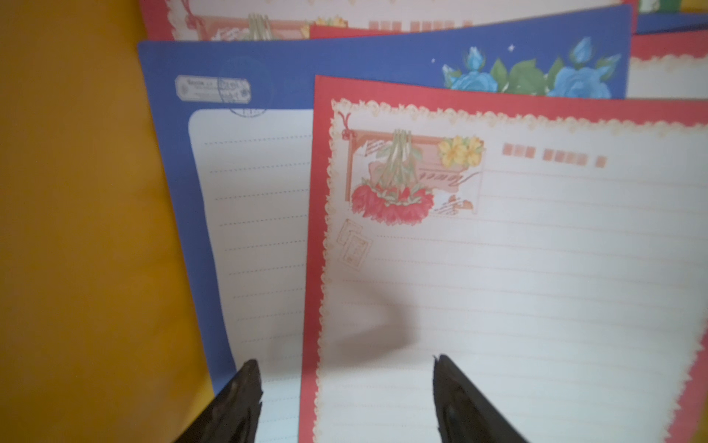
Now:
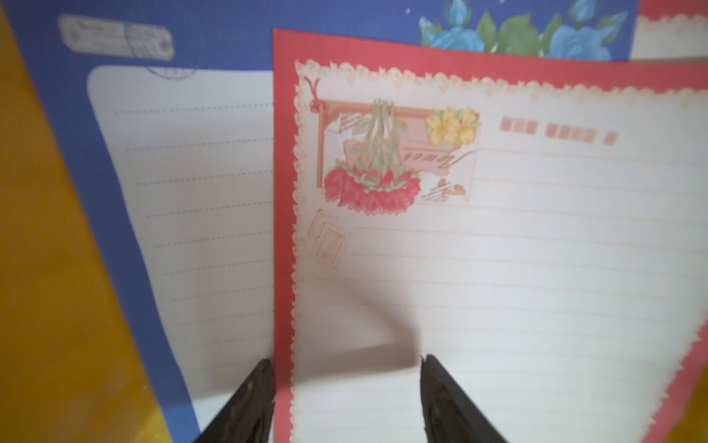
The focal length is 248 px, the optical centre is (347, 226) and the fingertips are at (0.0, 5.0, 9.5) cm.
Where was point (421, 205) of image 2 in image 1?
[434, 217]
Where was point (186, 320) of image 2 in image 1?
[243, 315]
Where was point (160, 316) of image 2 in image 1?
[223, 311]
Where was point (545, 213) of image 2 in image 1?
[547, 226]
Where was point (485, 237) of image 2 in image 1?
[492, 247]
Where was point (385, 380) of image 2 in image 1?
[400, 373]
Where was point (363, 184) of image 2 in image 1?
[384, 198]
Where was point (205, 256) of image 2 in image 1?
[261, 259]
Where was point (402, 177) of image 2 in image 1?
[417, 193]
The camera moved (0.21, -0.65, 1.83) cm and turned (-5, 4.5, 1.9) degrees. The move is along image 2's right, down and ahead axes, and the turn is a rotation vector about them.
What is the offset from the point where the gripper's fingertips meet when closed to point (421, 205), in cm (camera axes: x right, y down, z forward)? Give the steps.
In image 1: (434, 217)
Lens distortion: small, but non-square pixels can throw off triangulation
Depth by eye ≈ 8.4 cm
Right of the camera = (x - centre x) × depth / focal length = (421 - 347) × 8.4 / 248 = 2.5 cm
Down from the camera = (y - centre y) × depth / focal length = (205 - 226) × 8.4 / 248 = -0.7 cm
Offset = (right, down, depth) - fingertips = (2.5, -0.7, 8.4) - (0.0, 5.0, 9.5) = (2.5, -5.7, -1.1) cm
Between the fingers? no
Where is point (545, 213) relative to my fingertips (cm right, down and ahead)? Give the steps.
In image 1: (547, 226)
Lens distortion: small
Corrected for the turn = (547, 226) rotated by (5, -4.5, -1.9) degrees = (517, 199)
Disparity in x = 517 - 545 = -28 px
Pixels from centre = 517 - 347 = 170 px
Depth = (focal length × move right - pixels from centre × move ahead) / disparity = (248 × 0.21 - 170 × 1.83) / (-28) = (52.08 - 311.1) / (-28) = -259.02 / (-28) = 9.3 cm
Right of the camera = (x - centre x) × depth / focal length = (545 - 347) × 9.3 / 248 = 7.4 cm
Down from the camera = (y - centre y) × depth / focal length = (213 - 226) × 9.3 / 248 = -0.5 cm
Offset = (right, down, depth) - fingertips = (7.4, -0.5, 9.3) - (0.0, 5.0, 9.5) = (7.4, -5.5, -0.2) cm
Between the fingers? no
